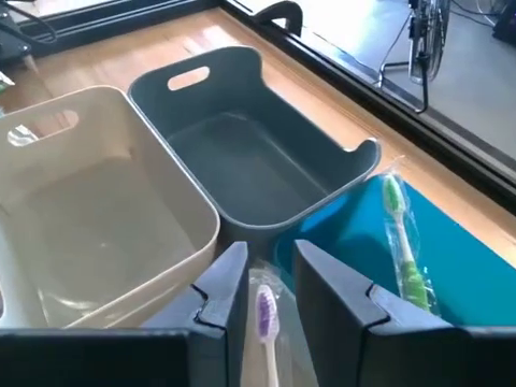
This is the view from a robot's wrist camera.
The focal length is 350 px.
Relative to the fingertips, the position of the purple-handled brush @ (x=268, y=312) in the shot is lower.
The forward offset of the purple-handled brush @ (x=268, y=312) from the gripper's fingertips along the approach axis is 67 mm.
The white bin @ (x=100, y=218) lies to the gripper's left.
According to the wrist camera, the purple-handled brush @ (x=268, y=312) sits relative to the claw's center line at 78 mm down.
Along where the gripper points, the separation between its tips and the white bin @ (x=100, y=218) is 186 mm.
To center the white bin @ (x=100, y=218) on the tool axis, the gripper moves 137 mm left and 74 mm down.
